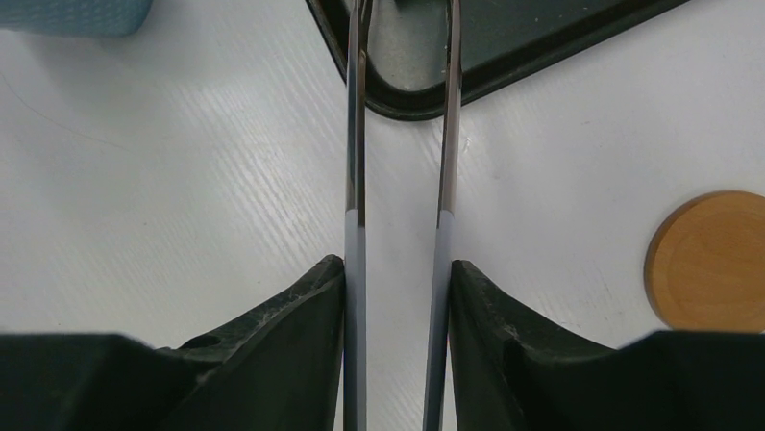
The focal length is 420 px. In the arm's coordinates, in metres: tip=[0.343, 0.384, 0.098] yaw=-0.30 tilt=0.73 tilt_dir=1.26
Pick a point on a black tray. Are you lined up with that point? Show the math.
Black tray: pixel (530, 25)
Going straight down, the gripper lands at: (398, 226)
Offset right in the picture: about 0.069 m
Offset up in the picture: about 0.108 m
Picture right, in the arm's axes = (cos(yaw), sin(yaw)) = (cos(-0.30), sin(-0.30)) = (0.955, -0.296)
Picture up, in the arm's axes = (-sin(yaw), cos(yaw)) = (0.296, 0.955)
Move = offset right * picture right + offset up * picture up = 0.069 * (0.955, -0.296) + 0.108 * (0.296, 0.955) = (0.098, 0.083) m
New position = tip + move = (0.343, 0.384) + (0.098, 0.083) = (0.441, 0.467) m
Length of the move = sqrt(0.098^2 + 0.083^2) = 0.128 m
Lined up (within 0.02 m)? 0.128 >= 0.02, so no
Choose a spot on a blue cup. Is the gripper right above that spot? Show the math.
Blue cup: pixel (66, 11)
Going straight down, the gripper lands at: (398, 226)
Offset right in the picture: about -0.129 m
Offset up in the picture: about 0.094 m
Picture right, in the arm's axes = (cos(yaw), sin(yaw)) = (cos(-0.30), sin(-0.30)) = (0.955, -0.296)
Picture up, in the arm's axes = (-sin(yaw), cos(yaw)) = (0.296, 0.955)
Move = offset right * picture right + offset up * picture up = -0.129 * (0.955, -0.296) + 0.094 * (0.296, 0.955) = (-0.095, 0.128) m
New position = tip + move = (0.343, 0.384) + (-0.095, 0.128) = (0.248, 0.512) m
Length of the move = sqrt((-0.095)^2 + 0.128^2) = 0.159 m
Lined up (within 0.02 m)? 0.159 >= 0.02, so no
